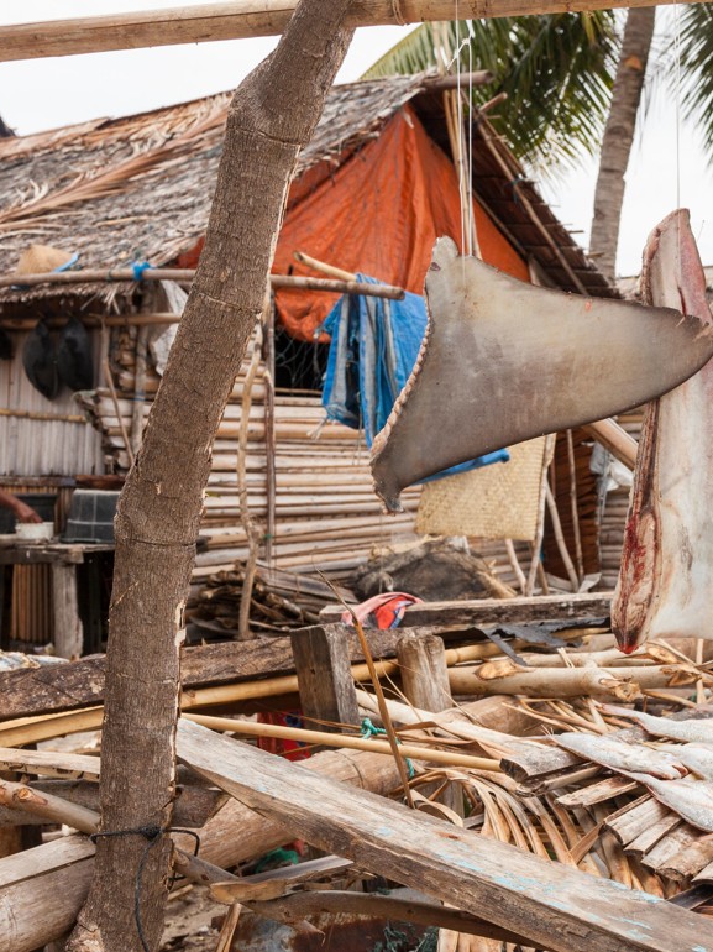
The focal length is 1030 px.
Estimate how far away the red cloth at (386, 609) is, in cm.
403.5
